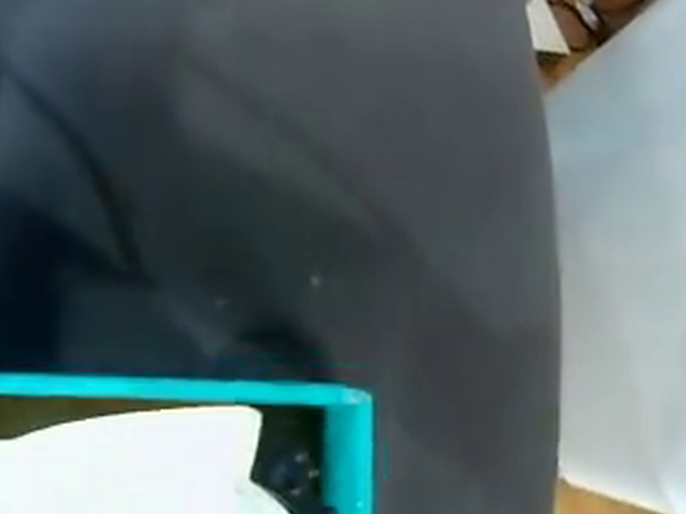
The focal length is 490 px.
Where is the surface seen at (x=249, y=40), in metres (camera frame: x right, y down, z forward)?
(-0.093, -0.229, 0.471)

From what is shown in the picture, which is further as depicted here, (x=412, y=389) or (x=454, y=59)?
(x=454, y=59)

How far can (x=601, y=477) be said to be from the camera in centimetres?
94.7

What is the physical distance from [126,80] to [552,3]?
1.75m

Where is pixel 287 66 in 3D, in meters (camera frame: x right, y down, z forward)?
(-0.054, -0.195, 0.470)

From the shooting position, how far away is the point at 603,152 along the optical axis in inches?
39.68

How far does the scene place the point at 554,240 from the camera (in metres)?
0.48

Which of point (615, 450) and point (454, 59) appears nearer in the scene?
point (454, 59)

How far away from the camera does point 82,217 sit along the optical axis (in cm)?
39.9

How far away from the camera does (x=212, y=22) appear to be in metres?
0.47

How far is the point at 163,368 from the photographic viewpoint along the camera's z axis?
0.38m

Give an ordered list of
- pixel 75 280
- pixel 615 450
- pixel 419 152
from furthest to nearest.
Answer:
pixel 615 450 → pixel 419 152 → pixel 75 280

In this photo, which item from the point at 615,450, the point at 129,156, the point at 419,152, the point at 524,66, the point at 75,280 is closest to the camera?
the point at 75,280

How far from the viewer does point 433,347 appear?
430 mm

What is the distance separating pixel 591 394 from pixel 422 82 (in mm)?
834

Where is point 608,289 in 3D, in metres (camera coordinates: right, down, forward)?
(0.568, 0.043, 0.954)

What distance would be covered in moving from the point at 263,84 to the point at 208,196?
128 mm

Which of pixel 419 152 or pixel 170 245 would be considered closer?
pixel 170 245

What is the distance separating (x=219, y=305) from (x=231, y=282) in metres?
0.02

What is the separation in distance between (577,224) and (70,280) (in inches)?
40.92

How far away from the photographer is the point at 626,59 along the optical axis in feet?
3.14

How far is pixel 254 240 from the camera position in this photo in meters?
0.42

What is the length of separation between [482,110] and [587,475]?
94.2 cm
